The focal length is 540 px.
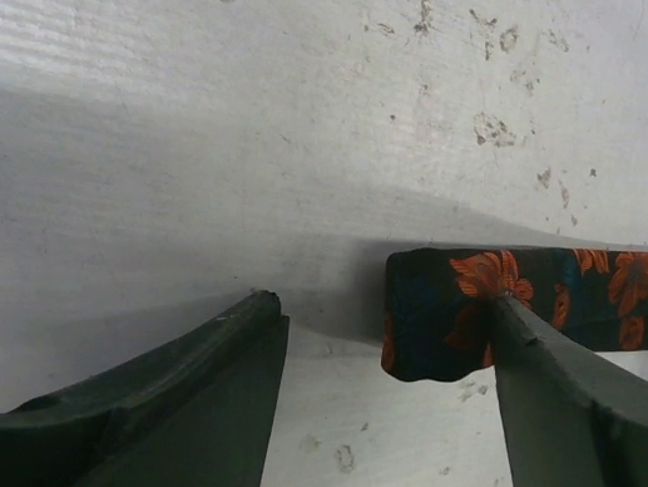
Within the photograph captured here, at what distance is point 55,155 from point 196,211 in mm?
32

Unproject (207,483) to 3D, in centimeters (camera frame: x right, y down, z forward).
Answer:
(-1.9, 4.1, 9.6)

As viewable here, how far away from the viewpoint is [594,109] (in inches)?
8.39

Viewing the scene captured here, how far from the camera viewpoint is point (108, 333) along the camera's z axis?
0.450ft

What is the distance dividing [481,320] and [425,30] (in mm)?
90

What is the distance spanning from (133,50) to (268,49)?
32 mm

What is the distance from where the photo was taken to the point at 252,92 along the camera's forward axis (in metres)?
0.142

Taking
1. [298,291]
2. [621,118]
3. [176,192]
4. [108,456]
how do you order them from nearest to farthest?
[108,456], [176,192], [298,291], [621,118]

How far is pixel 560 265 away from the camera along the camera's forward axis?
0.636 ft

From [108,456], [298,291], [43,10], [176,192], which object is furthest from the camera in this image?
[298,291]

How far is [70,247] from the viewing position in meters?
0.130

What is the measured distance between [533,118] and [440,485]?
14.7 cm

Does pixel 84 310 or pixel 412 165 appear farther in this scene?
pixel 412 165

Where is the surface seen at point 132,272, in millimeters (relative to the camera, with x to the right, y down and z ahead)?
(-45, 7, 137)

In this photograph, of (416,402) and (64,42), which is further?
(416,402)

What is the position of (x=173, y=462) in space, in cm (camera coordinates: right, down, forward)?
(-2.2, 3.2, 8.3)

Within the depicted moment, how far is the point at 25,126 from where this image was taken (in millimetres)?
121

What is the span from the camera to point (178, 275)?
143 mm

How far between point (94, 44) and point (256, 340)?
2.86 inches

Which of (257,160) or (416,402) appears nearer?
(257,160)

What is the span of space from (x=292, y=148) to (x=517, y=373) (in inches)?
3.30

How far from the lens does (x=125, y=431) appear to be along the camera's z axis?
0.070 m

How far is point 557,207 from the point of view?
8.38 inches
